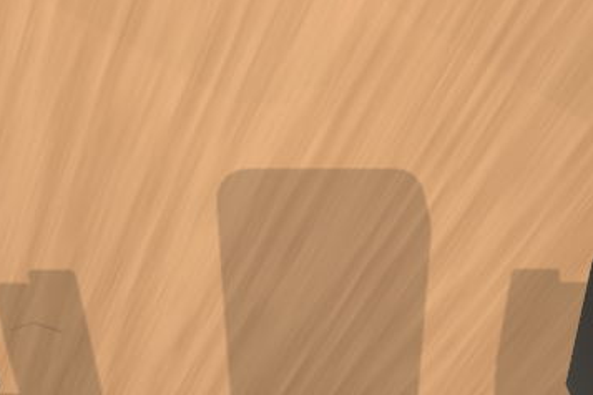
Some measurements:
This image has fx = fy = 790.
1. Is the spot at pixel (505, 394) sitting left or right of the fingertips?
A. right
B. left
A
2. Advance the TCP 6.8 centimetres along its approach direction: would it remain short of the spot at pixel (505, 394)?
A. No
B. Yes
A
